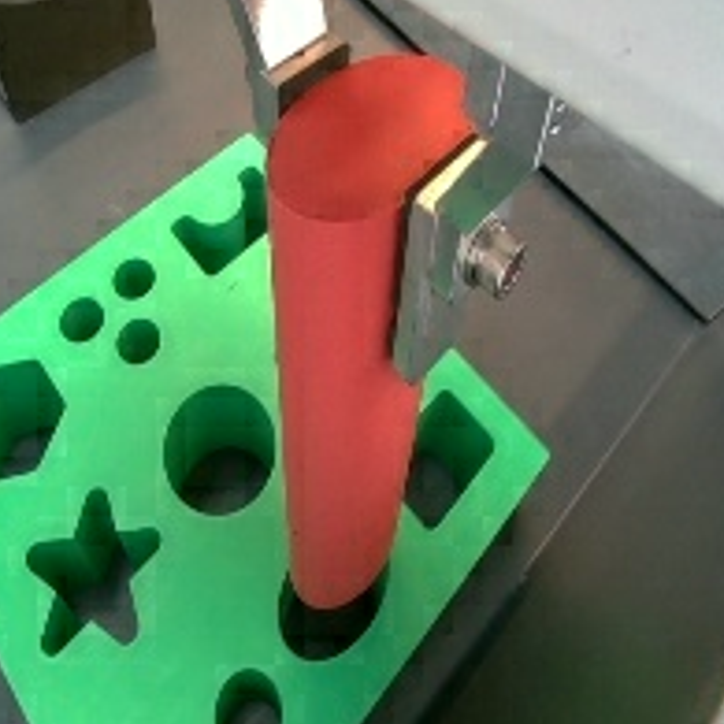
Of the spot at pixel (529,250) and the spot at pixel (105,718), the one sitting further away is the spot at pixel (529,250).
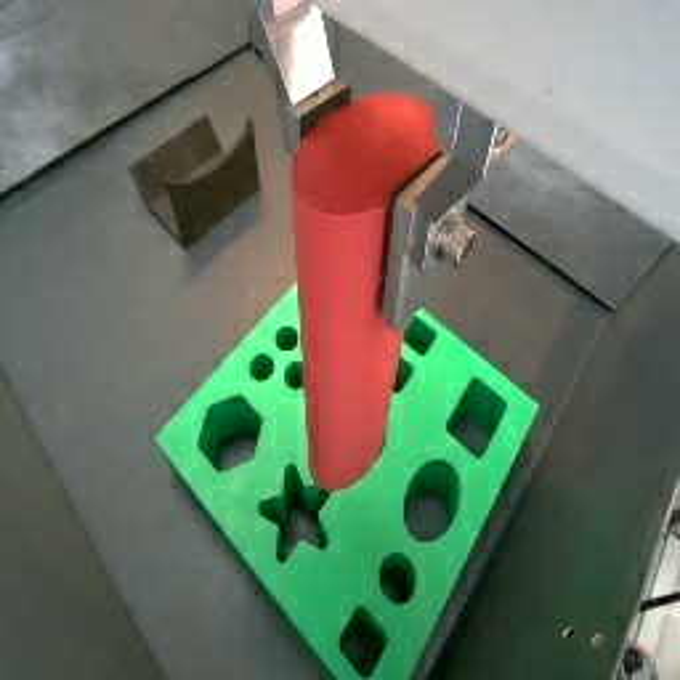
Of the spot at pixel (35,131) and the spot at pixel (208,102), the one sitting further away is the spot at pixel (208,102).
